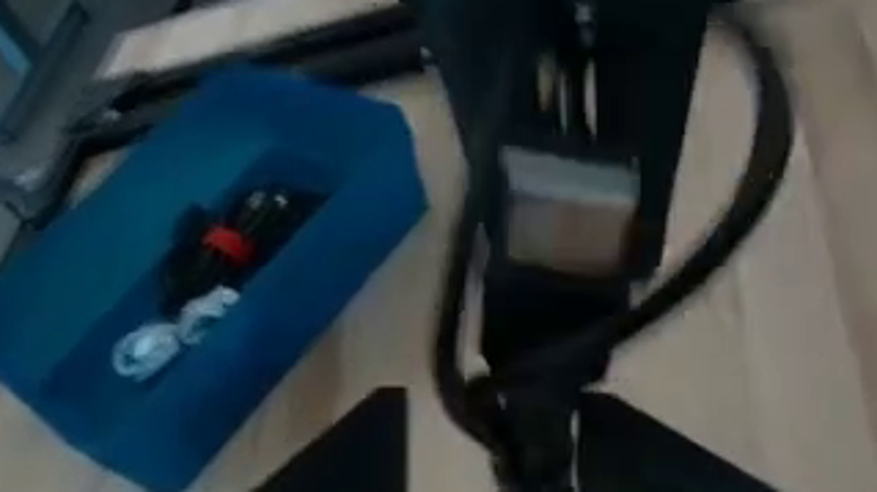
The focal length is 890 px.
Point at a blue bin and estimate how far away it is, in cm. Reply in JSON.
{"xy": [265, 127], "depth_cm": 64.0}
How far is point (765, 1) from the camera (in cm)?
56.2
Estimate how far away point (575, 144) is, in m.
0.11
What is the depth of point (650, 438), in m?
0.09
